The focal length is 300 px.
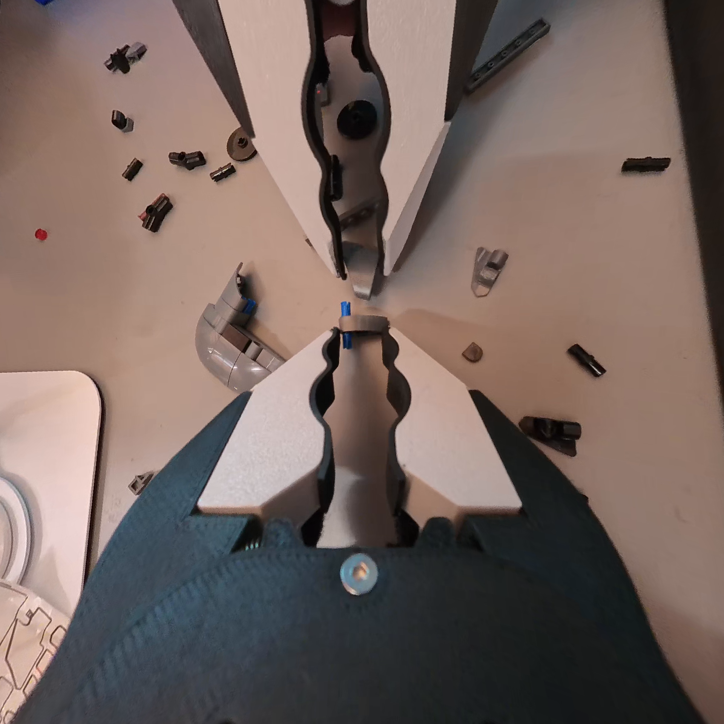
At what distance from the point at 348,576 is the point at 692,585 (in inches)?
6.12

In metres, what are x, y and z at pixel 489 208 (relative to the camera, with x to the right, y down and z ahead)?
(0.065, -0.078, 0.155)

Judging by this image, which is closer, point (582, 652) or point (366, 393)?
point (582, 652)

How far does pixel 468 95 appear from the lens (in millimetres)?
164

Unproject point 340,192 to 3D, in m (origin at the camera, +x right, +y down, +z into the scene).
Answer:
(-0.012, -0.097, 0.175)

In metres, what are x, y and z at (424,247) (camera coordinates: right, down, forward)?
(0.033, -0.061, 0.161)

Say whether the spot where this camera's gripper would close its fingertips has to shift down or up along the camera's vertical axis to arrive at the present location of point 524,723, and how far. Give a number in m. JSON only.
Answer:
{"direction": "down", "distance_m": 0.058}

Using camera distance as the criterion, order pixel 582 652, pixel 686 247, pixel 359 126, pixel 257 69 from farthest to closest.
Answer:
pixel 359 126, pixel 686 247, pixel 257 69, pixel 582 652

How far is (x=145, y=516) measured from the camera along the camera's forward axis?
0.061m

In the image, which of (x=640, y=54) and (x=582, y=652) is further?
(x=640, y=54)

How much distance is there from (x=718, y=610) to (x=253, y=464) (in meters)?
0.181

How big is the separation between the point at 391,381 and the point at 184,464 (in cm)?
6.4

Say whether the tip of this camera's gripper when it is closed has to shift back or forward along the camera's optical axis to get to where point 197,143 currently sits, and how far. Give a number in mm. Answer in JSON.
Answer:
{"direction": "forward", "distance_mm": 56}

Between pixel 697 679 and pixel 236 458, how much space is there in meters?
0.188

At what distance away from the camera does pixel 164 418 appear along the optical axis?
18.8cm

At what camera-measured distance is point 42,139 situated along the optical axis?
0.817ft

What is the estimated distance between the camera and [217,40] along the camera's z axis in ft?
0.298

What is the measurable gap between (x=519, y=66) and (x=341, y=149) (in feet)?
0.332

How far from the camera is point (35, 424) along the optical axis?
21.0 centimetres

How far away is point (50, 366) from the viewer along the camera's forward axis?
217mm

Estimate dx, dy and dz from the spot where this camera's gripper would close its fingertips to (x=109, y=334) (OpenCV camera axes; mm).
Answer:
(-172, -3, 55)

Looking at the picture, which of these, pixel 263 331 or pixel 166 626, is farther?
pixel 263 331

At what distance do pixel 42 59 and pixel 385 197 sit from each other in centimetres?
37.0

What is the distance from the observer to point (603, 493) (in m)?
0.129

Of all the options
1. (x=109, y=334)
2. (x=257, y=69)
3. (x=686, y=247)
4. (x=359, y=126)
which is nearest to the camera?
(x=257, y=69)

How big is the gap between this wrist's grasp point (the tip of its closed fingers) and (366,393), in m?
0.033

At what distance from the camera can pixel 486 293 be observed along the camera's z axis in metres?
0.149
